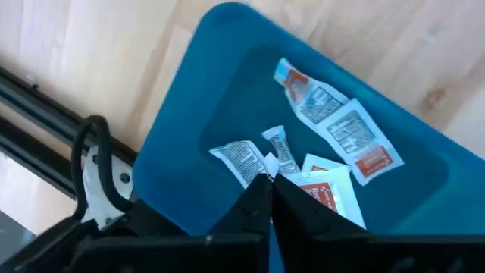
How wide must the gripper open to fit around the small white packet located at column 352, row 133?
0.030 m
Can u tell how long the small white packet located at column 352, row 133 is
0.053 m
